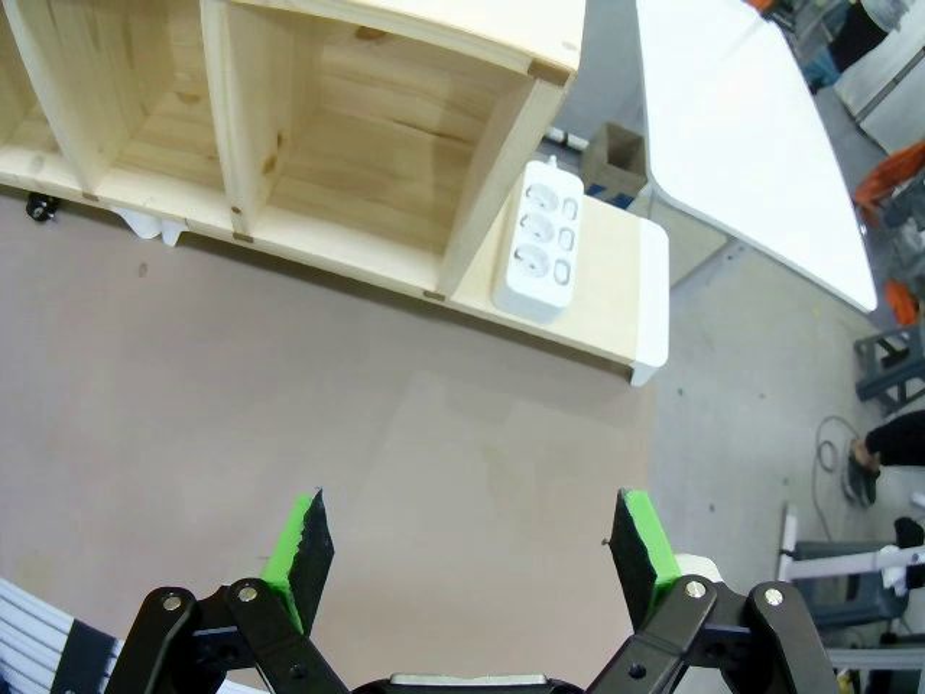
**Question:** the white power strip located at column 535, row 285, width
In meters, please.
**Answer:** Looks like 0.072 meters.

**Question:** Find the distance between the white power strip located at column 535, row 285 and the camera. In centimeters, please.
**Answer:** Looks like 48.5 centimeters.

